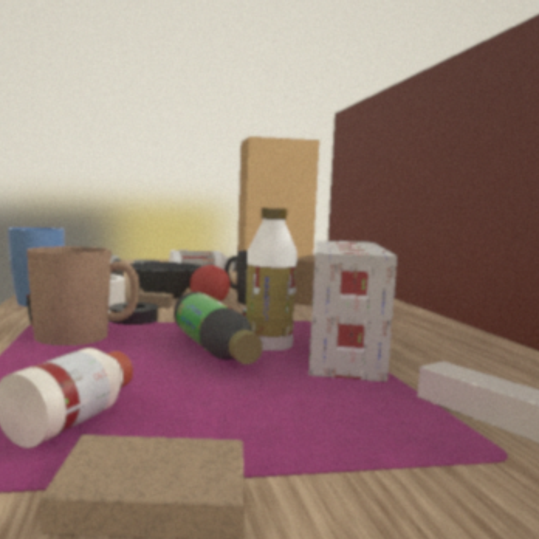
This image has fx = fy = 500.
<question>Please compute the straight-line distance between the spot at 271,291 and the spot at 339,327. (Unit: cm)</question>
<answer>10.7</answer>
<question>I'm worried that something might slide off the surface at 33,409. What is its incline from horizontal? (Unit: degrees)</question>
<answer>90</answer>
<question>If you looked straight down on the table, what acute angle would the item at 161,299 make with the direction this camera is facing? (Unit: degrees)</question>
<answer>81</answer>
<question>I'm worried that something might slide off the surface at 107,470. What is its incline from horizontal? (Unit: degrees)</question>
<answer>0</answer>
